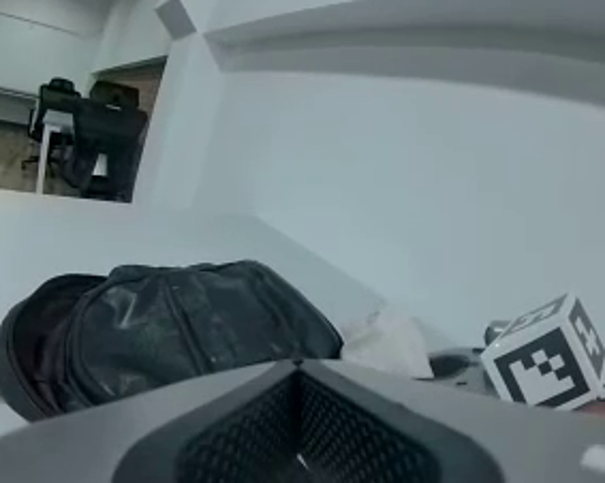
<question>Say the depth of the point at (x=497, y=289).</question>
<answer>648 mm</answer>
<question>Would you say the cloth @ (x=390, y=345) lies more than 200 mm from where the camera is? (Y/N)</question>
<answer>Y</answer>
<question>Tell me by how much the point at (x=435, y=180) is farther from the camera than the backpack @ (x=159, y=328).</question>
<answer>405 mm</answer>
